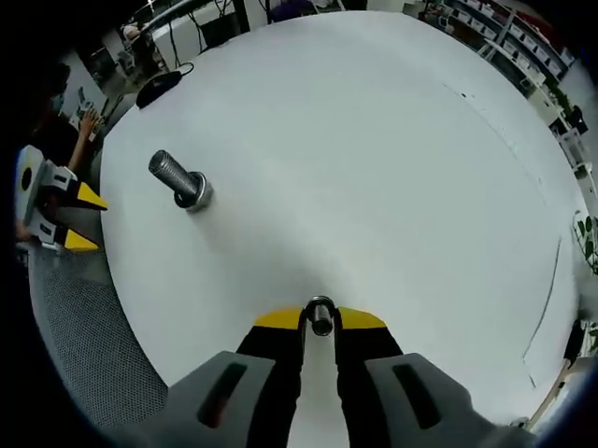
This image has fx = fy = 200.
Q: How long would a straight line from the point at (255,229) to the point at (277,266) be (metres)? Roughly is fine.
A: 0.04 m
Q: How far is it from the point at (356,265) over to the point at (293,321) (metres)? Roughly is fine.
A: 0.08 m
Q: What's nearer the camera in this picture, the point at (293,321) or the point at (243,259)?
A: the point at (293,321)
